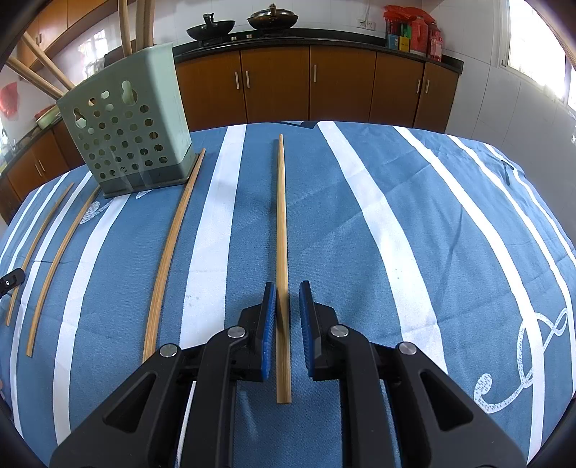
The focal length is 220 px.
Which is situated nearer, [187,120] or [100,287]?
[100,287]

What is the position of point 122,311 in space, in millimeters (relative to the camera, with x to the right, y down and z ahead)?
(-117, 55, 119)

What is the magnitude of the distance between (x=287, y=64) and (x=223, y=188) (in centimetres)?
118.1

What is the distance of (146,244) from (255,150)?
0.158 meters

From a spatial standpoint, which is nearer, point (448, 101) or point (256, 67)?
point (256, 67)

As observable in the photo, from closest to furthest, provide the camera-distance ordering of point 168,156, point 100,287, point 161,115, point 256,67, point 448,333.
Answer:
point 448,333
point 100,287
point 161,115
point 168,156
point 256,67

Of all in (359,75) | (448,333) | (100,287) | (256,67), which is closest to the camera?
(448,333)

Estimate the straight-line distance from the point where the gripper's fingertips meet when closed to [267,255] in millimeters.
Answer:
34

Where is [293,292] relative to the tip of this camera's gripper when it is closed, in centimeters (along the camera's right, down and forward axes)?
(0.2, -0.1, 0.3)

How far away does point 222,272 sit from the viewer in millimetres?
142

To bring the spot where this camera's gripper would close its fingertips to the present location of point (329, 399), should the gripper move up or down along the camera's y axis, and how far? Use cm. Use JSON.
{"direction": "down", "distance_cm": 4.8}

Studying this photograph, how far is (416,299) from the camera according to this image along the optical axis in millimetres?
122

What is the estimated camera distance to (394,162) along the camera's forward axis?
0.231 metres

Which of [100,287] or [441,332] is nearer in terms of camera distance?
[441,332]

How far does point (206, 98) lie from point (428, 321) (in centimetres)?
137.5

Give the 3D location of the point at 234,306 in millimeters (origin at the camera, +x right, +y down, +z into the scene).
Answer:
(-32, 44, 126)

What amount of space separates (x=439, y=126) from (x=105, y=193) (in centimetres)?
197.0

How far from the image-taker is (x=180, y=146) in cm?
19.0

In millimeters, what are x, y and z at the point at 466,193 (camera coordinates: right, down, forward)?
(213, -49, 200)

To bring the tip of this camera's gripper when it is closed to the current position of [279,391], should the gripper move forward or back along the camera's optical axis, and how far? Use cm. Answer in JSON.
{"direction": "back", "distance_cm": 3.8}

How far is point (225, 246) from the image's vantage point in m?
0.156

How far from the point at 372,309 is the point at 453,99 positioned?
6.266 ft

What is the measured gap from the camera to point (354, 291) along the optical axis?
130mm

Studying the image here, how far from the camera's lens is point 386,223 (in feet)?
0.545

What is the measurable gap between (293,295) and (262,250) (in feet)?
0.131

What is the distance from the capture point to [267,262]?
0.480 feet

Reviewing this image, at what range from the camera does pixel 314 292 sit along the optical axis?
0.431ft
